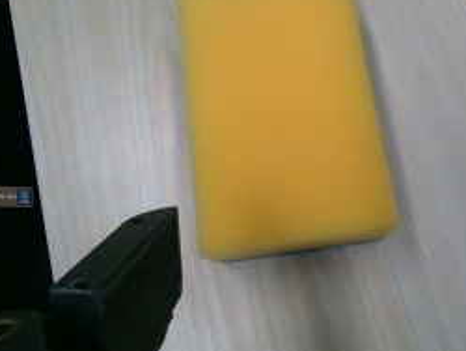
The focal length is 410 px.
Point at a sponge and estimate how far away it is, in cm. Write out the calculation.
Location: (282, 107)
Opposite edges: (189, 122), (373, 106)
Apparent size = √((373 - 189)² + (122 - 106)²) = 185 px
Actual size ≈ 6.7 cm
Depth = focal length · actual size / apparent size = 410 · 6.7 / 185 = 14.8 cm
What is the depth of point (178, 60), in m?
0.19
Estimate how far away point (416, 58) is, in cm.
18.6
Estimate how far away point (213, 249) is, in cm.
13.9
